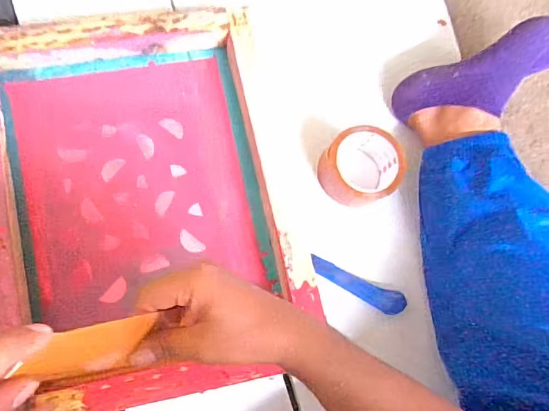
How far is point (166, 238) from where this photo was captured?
535 millimetres

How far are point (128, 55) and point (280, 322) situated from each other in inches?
16.80

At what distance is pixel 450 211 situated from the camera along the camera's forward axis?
0.594 meters

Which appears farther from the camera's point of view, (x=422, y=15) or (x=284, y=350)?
(x=422, y=15)

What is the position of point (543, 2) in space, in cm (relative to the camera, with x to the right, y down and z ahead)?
(39.2, -29.8, 74.5)

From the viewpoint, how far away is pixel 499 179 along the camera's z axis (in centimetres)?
55.8

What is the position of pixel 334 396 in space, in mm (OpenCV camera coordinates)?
(44, 149, 332)

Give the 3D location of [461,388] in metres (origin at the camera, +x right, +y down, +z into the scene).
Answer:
(0.228, 0.230, 0.559)

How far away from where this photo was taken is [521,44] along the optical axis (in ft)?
1.957

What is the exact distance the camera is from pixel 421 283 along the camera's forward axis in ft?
1.969

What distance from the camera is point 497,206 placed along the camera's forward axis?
1.823 ft

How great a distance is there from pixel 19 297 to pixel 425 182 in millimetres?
530

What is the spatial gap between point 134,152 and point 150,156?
0.021 metres

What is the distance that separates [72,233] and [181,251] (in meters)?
0.135

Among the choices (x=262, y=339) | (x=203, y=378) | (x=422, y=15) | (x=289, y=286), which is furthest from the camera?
(x=422, y=15)

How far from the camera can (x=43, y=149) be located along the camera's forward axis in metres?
0.518

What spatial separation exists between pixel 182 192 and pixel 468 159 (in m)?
0.357

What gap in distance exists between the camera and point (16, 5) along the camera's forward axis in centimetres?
55.8

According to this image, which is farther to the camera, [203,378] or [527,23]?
[527,23]

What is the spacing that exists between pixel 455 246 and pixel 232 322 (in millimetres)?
377

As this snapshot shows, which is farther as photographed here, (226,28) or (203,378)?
(226,28)

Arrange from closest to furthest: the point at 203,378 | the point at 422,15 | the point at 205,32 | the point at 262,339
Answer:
the point at 262,339
the point at 203,378
the point at 205,32
the point at 422,15

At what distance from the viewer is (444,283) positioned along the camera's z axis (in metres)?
0.588
